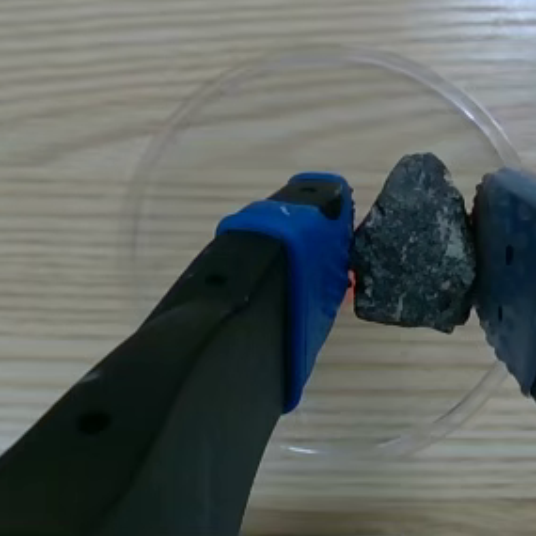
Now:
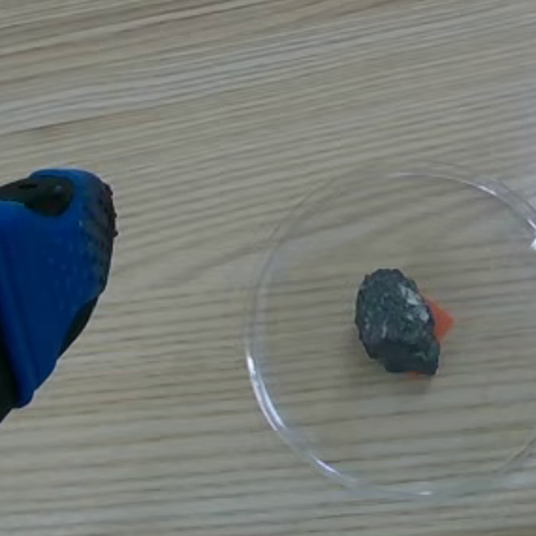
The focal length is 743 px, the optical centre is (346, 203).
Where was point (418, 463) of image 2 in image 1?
[319, 421]
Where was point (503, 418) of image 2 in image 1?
[424, 382]
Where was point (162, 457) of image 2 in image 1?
[6, 382]
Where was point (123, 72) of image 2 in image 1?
out of view
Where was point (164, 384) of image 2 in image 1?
[11, 293]
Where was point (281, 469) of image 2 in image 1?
hidden
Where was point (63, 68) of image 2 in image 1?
out of view
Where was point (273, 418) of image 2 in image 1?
hidden
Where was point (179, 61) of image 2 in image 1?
out of view
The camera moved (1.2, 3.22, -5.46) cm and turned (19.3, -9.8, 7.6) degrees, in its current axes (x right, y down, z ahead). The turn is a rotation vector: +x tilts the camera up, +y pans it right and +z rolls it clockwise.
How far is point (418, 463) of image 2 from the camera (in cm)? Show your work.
In image 1: (319, 421)
Lens distortion: small
Corrected for the turn = (319, 421) rotated by (-19.3, 9.8, -7.6) degrees = (508, 734)
Shift in y = 734 − 463 = 271 px
Pixels from centre = 734 − 203 = 531 px
Depth = (focal length × move down − pixels from centre × move ahead) ÷ shift = (743 × 3.22 − 531 × (-5.46)) ÷ 271 = (2392.46 − (-2899.26)) ÷ 271 = 5291.72 ÷ 271 = 19.5 cm
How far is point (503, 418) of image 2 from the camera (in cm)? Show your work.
In image 1: (424, 382)
Lens distortion: small
Corrected for the turn = (424, 382) rotated by (-19.3, 9.8, -7.6) degrees = (627, 672)
Shift in y = 672 − 418 = 254 px
Pixels from centre = 672 − 203 = 469 px
Depth = (focal length × move down − pixels from centre × move ahead) ÷ shift = (743 × 3.22 − 469 × (-5.46)) ÷ 254 = (2392.46 − (-2560.74)) ÷ 254 = 4953.2 ÷ 254 = 19.5 cm
